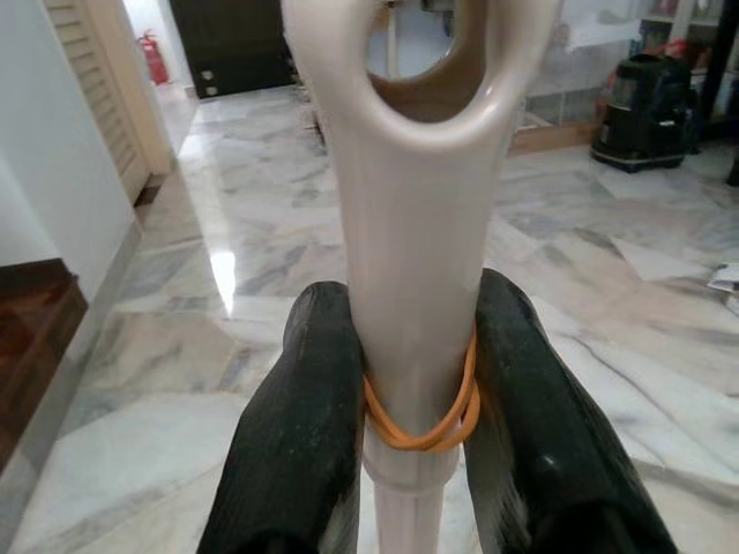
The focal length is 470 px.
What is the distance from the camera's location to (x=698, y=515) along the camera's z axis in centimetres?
81.4

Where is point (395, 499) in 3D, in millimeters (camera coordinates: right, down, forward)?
(5, 52, 110)

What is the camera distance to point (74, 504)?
0.92 m

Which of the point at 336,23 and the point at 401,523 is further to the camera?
the point at 401,523

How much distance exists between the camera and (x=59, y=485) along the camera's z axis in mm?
957

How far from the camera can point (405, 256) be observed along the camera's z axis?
0.06 metres

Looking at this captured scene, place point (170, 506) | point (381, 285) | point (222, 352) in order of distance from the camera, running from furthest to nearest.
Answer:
point (222, 352)
point (170, 506)
point (381, 285)

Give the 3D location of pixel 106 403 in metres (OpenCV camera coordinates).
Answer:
(-0.635, 0.305, 1.126)

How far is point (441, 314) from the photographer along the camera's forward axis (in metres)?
0.07

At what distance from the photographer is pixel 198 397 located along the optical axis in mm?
1114

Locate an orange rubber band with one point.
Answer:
[419, 440]

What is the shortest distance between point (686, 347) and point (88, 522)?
51.96 inches

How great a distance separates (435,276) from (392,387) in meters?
0.02

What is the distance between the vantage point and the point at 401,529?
121 mm

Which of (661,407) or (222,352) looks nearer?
(661,407)

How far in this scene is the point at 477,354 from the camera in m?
0.08

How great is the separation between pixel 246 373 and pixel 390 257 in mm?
1166

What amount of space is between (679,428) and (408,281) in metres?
1.10
